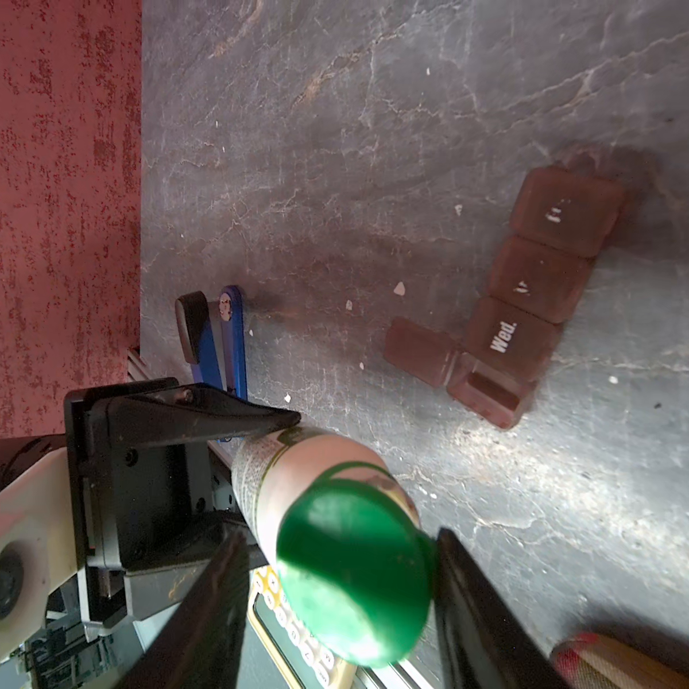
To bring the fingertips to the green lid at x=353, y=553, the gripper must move 6 millimeters right, 3 millimeters up and 1 millimeter back.
